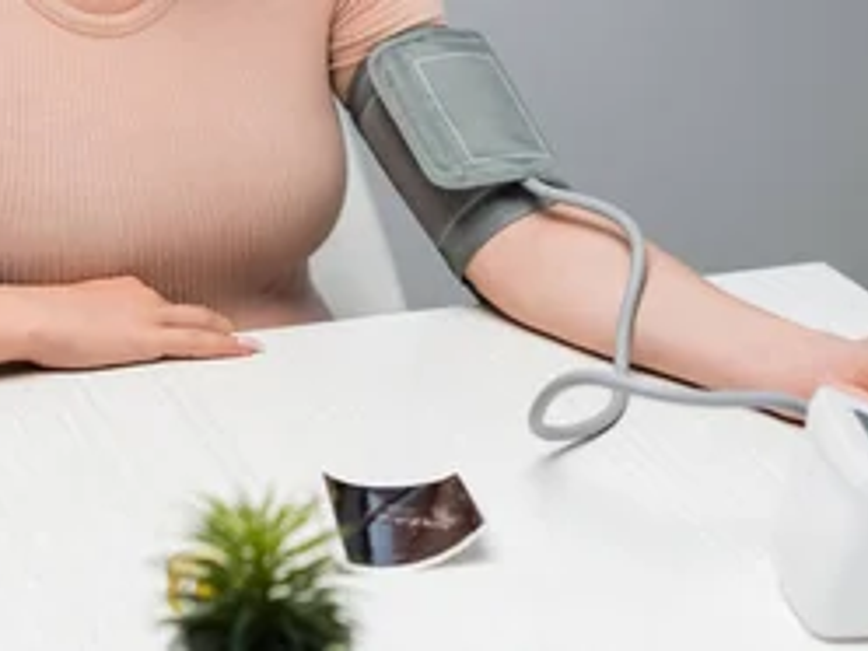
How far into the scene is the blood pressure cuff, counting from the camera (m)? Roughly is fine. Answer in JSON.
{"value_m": 2.3}
